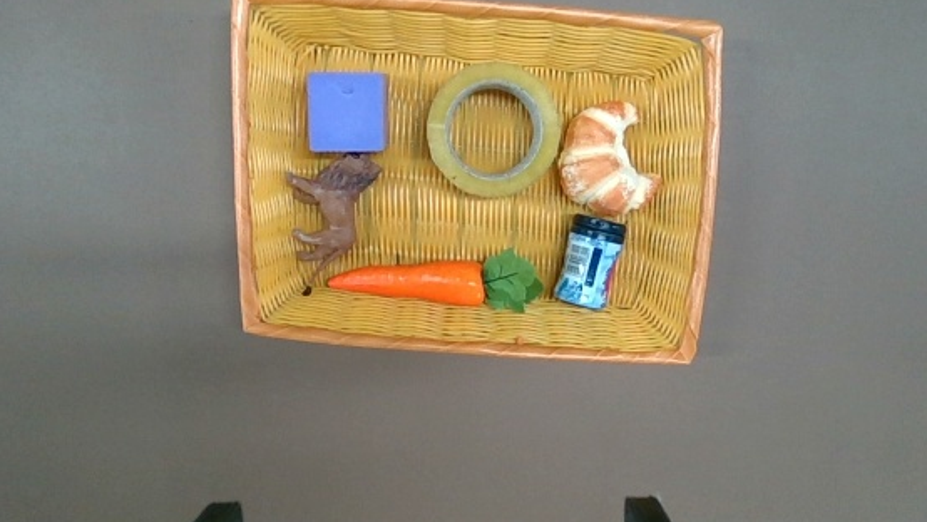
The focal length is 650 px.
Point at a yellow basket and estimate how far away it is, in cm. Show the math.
Position in the image: (660, 62)
Edges: (235, 161), (715, 192)
Size in the image = sqrt((715 - 235)^2 + (192 - 161)^2) = 481 px
Real size: about 39.4 cm
Depth = focal length * real size / size in the image = 650 * 39.4 / 481 = 53.2 cm
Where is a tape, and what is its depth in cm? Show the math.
Position in the image: (502, 77)
Edges: (446, 176), (541, 82)
Size in the image = sqrt((541 - 446)^2 + (176 - 82)^2) = 134 px
Real size: about 11.3 cm
Depth = focal length * real size / size in the image = 650 * 11.3 / 134 = 54.8 cm
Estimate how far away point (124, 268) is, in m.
0.59
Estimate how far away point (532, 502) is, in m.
0.64
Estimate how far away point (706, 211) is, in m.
0.54
